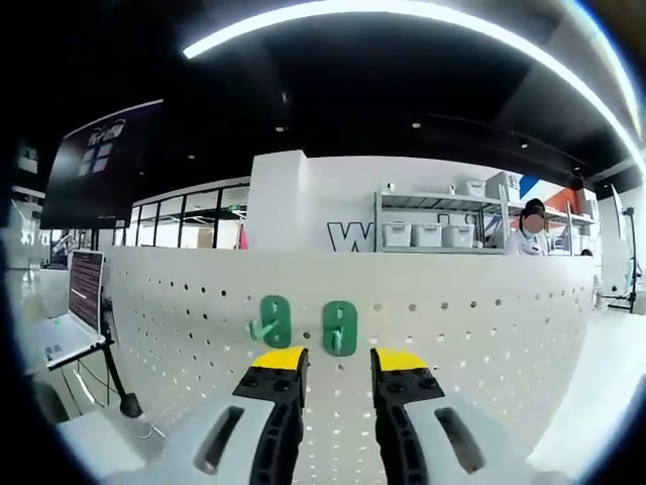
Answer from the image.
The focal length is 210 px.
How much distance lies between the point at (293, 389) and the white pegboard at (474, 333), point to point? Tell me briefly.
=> Just about 145 millimetres.
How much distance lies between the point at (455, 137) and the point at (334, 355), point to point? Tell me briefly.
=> Just about 3041 millimetres.
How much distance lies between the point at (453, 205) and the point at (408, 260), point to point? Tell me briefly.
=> Just about 2625 millimetres.
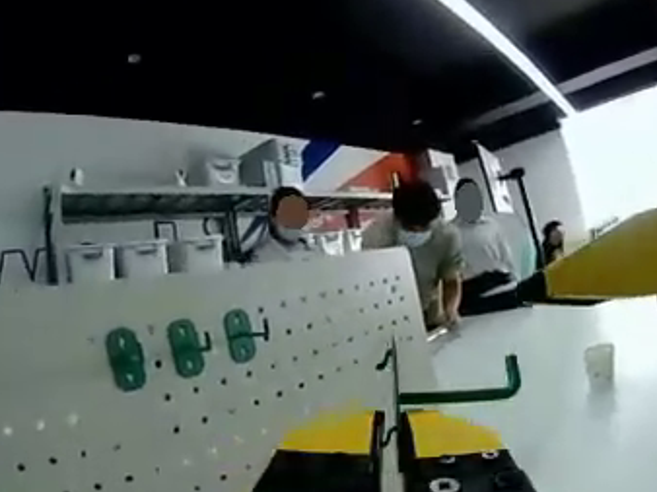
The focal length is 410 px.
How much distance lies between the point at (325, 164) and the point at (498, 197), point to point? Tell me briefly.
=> Just about 2537 millimetres.
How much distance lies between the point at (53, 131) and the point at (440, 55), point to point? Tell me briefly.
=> Just about 3278 millimetres.
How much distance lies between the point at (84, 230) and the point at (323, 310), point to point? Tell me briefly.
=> Just about 2613 millimetres.
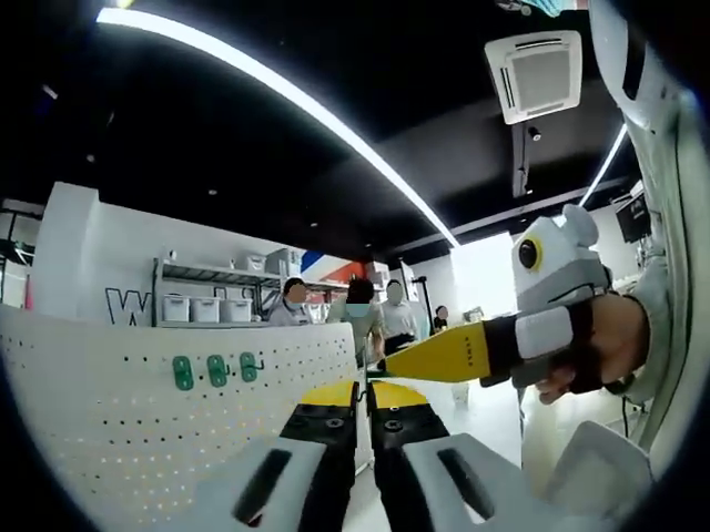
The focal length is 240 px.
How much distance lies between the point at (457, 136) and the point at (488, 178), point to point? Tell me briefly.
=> Just about 1350 millimetres.
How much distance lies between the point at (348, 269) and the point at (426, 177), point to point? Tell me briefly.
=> Just about 2609 millimetres.
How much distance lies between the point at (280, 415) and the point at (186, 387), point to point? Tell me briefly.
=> Just about 158 millimetres.
